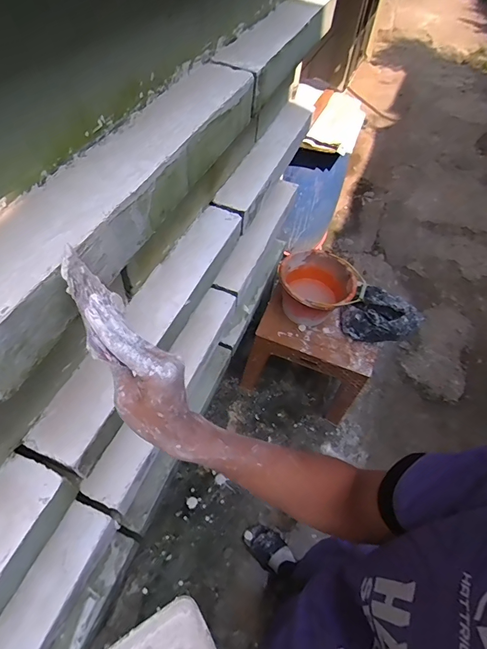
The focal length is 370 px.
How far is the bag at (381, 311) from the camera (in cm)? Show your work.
Endpoints: (339, 318), (422, 318)
True size: about 31.2 cm
Apparent size = 422 - 339 = 83 px
Depth = focal length * true size / apparent size = 370 * 31.2 / 83 = 139.1 cm
